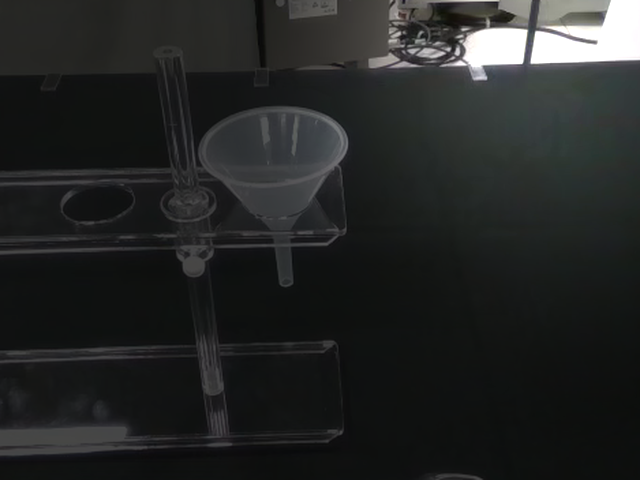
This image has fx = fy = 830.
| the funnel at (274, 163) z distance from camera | 54 cm |
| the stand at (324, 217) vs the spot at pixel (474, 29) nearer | The stand at (324, 217) |
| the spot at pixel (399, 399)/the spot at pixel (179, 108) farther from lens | The spot at pixel (399, 399) |
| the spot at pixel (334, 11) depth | 185 cm |
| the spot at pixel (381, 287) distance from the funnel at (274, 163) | 24 cm |
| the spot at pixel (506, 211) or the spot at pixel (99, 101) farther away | The spot at pixel (99, 101) |
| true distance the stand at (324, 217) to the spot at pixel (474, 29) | 223 cm |
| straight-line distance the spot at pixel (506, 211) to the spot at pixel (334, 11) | 114 cm |
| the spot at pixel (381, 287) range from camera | 74 cm |
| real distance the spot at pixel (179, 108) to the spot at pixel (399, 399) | 29 cm |
